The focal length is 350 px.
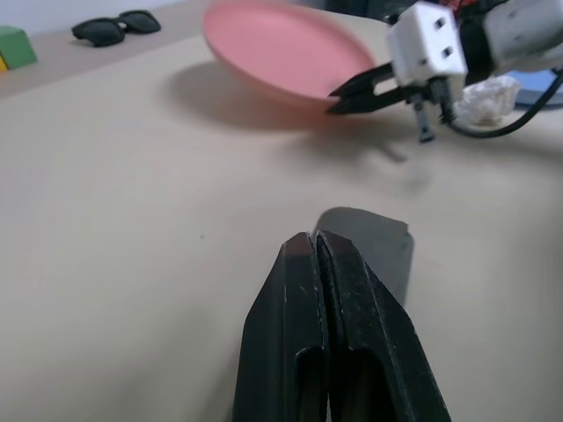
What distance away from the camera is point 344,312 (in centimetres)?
6.2

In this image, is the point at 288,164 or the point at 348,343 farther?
the point at 288,164

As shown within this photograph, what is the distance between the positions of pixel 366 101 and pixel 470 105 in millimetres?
129

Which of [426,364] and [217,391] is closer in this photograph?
[426,364]

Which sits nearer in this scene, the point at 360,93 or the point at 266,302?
the point at 266,302

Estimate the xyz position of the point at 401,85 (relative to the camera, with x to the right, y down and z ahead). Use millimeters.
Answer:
(91, -97, 264)

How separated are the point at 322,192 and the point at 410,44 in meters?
0.118

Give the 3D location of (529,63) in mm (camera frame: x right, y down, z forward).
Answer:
(188, -114, 261)

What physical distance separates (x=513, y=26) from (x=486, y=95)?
104 millimetres

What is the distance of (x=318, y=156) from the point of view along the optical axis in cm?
30.0

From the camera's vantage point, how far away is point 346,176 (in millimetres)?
279

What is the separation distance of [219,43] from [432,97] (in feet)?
0.641

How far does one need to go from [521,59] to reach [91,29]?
1.780 ft

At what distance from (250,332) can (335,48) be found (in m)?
0.397

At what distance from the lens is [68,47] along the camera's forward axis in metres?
0.509

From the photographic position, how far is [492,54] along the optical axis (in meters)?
0.257

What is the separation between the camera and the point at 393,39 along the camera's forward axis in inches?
9.75

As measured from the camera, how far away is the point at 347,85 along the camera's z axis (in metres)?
0.297

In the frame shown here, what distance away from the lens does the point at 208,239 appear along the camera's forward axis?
225mm

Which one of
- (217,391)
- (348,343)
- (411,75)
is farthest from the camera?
(411,75)

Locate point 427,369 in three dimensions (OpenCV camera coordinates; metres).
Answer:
(0.024, 0.026, 0.057)

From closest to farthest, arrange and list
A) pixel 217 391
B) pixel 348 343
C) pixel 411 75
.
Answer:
pixel 348 343 → pixel 217 391 → pixel 411 75

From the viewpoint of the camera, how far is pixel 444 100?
0.775 ft
